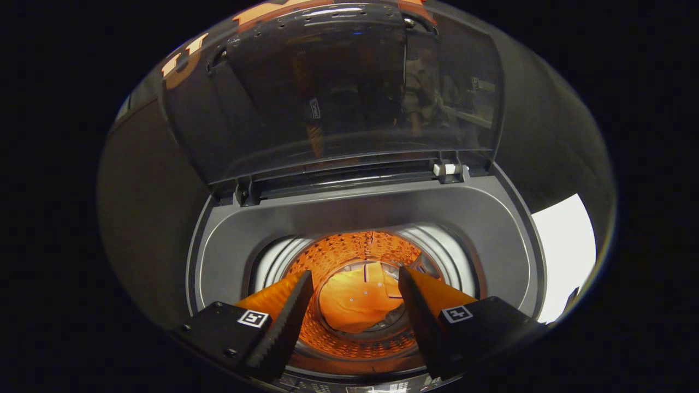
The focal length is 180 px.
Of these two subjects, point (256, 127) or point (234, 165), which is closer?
point (256, 127)

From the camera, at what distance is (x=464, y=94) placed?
121 mm

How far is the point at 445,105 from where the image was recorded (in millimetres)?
136

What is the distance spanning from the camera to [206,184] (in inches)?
7.60

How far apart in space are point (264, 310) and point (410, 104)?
0.729ft

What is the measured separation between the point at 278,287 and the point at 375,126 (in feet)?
0.609

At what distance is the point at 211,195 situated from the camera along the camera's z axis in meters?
0.194

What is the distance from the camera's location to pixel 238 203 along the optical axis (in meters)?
0.174

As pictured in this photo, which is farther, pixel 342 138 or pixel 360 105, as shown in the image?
pixel 342 138

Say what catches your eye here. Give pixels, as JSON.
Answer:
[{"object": "washing machine", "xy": [349, 213]}, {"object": "drum", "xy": [349, 250]}]

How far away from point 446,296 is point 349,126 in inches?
7.28

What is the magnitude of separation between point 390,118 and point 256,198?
178 millimetres

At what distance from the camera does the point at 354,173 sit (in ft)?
0.649

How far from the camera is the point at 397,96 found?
136mm

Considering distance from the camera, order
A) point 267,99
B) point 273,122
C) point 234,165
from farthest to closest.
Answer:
point 234,165
point 273,122
point 267,99

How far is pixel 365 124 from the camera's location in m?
0.160

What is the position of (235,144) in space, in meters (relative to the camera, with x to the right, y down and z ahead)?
(-0.142, -0.075, 0.163)

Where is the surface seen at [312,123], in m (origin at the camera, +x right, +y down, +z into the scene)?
(-0.042, -0.088, 0.157)
